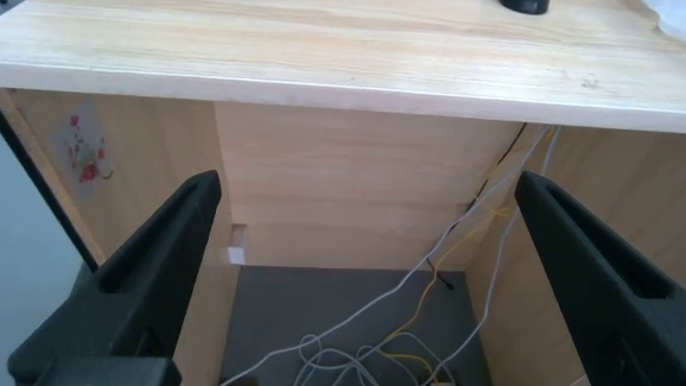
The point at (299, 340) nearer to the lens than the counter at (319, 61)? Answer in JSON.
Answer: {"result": false}
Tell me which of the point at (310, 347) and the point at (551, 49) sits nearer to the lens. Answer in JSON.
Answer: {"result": "point at (551, 49)"}
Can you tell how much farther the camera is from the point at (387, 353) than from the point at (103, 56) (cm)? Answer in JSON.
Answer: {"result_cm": 85.6}
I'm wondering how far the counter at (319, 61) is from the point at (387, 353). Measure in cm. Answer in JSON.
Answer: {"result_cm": 100.9}
